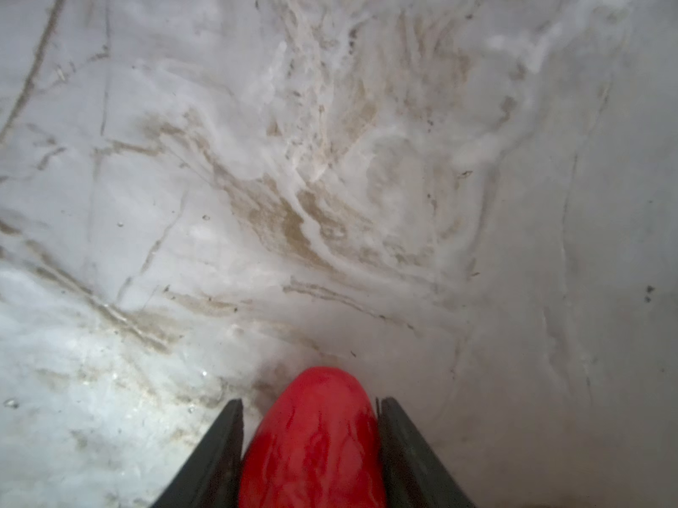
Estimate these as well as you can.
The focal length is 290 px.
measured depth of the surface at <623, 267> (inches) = 5
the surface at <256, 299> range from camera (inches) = 4
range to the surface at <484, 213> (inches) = 5
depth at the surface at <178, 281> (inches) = 4
